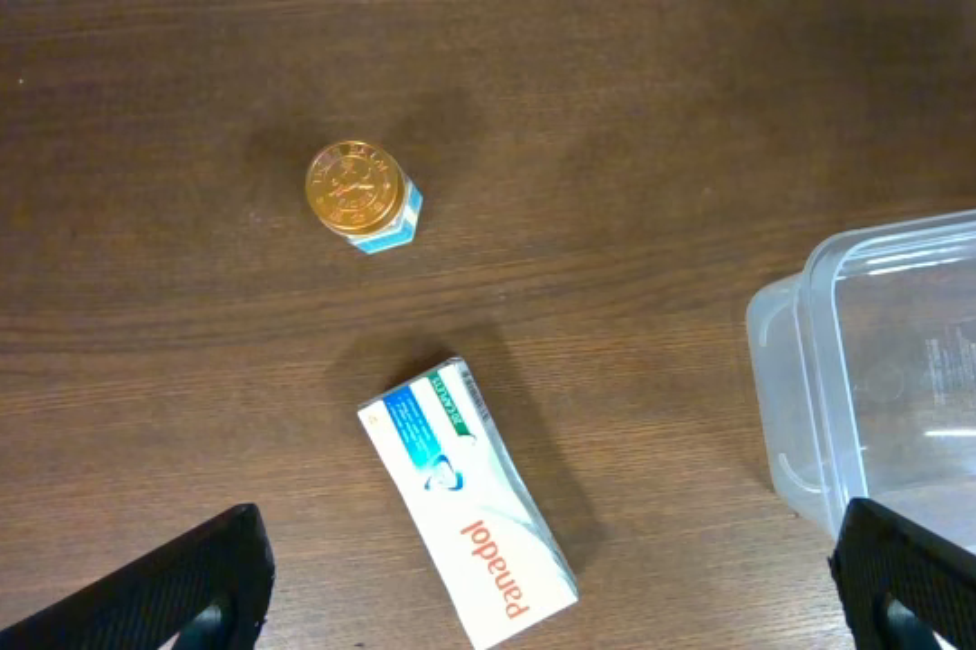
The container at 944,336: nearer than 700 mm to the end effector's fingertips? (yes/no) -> Yes
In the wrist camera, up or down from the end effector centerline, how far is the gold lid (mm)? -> 18 mm up relative to the gripper axis.
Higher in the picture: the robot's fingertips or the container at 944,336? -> In the picture, the container at 944,336 appears higher than the robot's fingertips.
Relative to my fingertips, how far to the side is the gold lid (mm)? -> My estimate is 84 mm left.
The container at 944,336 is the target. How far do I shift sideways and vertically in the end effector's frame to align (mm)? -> Go 198 mm right and 64 mm down.
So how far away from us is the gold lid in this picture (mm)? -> Roughly 241 mm.
